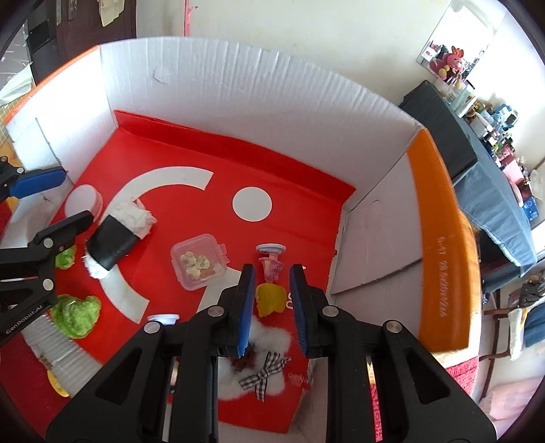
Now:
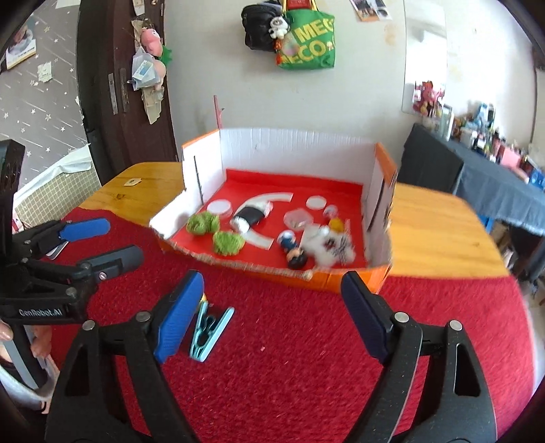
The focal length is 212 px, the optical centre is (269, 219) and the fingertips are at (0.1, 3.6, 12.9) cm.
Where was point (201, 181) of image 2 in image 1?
[58, 152]
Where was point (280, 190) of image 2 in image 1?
[192, 163]
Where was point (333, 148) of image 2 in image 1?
[316, 102]
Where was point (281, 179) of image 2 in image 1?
[199, 139]
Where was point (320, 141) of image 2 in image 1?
[289, 75]
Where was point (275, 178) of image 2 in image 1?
[189, 134]
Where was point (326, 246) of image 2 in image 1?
[234, 364]
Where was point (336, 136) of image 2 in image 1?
[321, 71]
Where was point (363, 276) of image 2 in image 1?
out of view
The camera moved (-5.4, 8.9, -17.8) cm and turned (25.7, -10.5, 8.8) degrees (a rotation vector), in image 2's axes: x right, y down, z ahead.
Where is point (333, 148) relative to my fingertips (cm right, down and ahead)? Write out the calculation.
In image 1: (316, 102)
Lens distortion: significant, but it mostly cancels in the depth
Corrected for the turn = (316, 102) rotated by (-25.7, 10.5, -8.8) degrees = (340, 196)
Disparity in y = 196 - 148 = 48 px
Pixels from centre = 196 - 219 = -23 px
Depth = (focal length * move down - pixels from centre * move ahead) / disparity = (212 * 8.9 - (-23) * (-17.8)) / 48 = (1886.8 - 409.4) / 48 = 1477.4 / 48 = 30.8 cm
Right of the camera: about 10.1 cm
Down from the camera: about -11.1 cm
Offset = (right, down, depth) - fingertips = (10.1, -11.1, 30.8) - (0.1, 3.6, 12.9) = (10.0, -14.7, 17.9) cm
Between the fingers? no
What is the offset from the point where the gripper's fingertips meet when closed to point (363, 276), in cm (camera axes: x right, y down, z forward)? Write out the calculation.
In image 1: out of view, so can't triangulate
Depth by eye: about 16.8 cm
Right of the camera: about 8.2 cm
Down from the camera: about 5.0 cm
Offset = (right, down, depth) - fingertips = (8.2, 5.0, 16.8) - (0.1, 3.6, 12.9) = (8.1, 1.4, 3.9) cm
Between the fingers? no
